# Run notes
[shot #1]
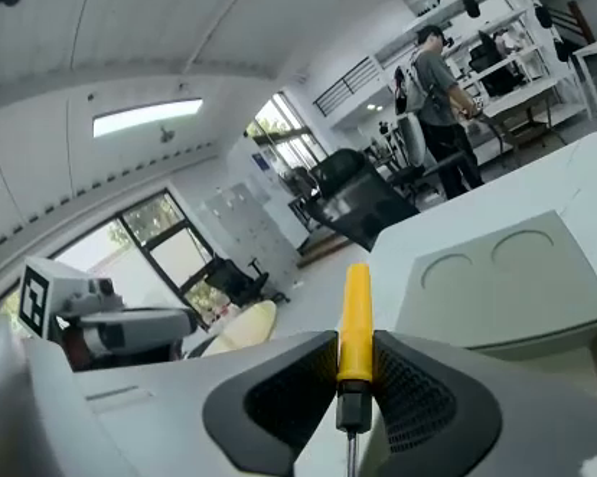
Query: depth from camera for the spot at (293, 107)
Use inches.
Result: approx. 202.4 inches
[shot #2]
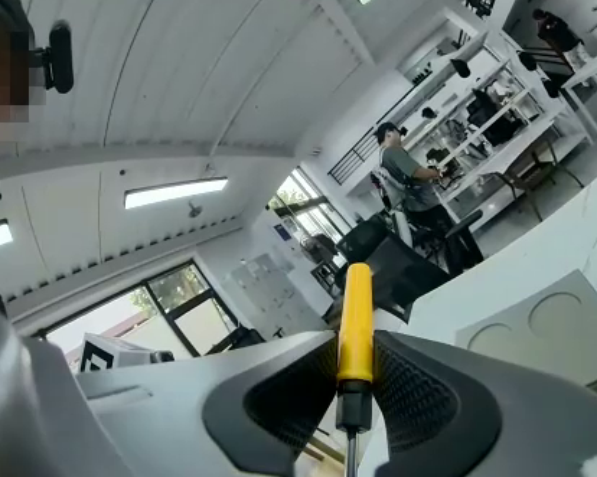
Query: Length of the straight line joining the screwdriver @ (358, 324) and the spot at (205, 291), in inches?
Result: approx. 165.5 inches
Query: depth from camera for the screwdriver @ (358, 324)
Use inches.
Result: approx. 4.5 inches
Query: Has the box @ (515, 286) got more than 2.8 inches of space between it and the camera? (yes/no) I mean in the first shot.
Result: yes
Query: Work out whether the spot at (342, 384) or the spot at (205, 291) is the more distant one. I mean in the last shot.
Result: the spot at (205, 291)
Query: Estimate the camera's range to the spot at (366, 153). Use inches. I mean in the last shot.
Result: approx. 190.3 inches
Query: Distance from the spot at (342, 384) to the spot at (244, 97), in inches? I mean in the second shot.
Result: approx. 102.5 inches
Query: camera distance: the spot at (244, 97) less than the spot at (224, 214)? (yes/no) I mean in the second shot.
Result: yes
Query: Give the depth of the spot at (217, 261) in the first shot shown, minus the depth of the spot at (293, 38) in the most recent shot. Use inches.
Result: 64.9 inches
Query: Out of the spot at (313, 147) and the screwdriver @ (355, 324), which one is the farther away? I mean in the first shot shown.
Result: the spot at (313, 147)
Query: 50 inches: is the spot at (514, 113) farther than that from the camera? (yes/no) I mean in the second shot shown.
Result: yes
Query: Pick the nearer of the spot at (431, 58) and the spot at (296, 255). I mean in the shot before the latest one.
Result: the spot at (431, 58)
